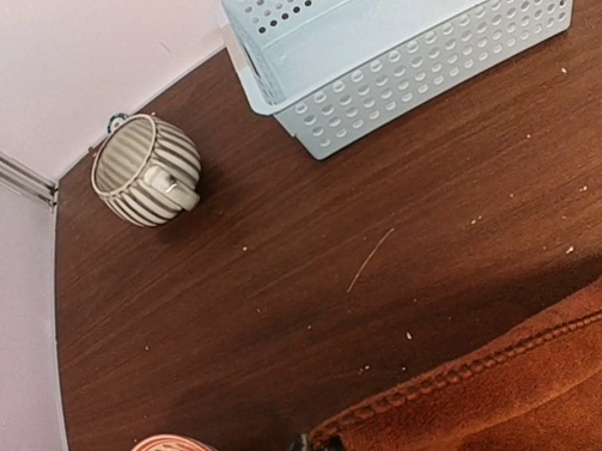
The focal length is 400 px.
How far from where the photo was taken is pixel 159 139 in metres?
0.327

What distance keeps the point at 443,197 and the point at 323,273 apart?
0.102m

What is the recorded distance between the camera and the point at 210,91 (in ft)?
1.472

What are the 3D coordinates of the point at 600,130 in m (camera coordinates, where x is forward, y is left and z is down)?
(0.239, -0.223, -0.074)

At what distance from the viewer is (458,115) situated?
29.6cm

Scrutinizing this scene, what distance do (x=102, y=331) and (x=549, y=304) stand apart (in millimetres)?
395

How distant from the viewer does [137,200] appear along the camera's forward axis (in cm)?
32.8

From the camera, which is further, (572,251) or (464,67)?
(464,67)

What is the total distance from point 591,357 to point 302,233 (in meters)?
0.221

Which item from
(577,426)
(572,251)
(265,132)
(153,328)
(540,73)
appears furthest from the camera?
(265,132)

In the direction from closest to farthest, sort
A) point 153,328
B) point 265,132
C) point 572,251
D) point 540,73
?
point 572,251
point 540,73
point 153,328
point 265,132

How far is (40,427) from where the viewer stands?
0.365m

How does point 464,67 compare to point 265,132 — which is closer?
point 464,67

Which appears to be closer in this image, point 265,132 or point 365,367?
point 365,367

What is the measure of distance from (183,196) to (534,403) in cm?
28.7

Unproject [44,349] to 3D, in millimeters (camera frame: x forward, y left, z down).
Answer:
(435, 335, 157)

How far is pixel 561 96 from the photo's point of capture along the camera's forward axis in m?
0.263

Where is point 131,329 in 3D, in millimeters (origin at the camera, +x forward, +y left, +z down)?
(353, 163, 98)

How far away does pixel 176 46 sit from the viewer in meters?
0.489

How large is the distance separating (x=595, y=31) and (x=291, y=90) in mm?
299

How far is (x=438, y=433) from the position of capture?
0.198 m

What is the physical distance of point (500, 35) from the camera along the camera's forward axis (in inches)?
10.47

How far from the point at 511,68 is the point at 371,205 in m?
0.172
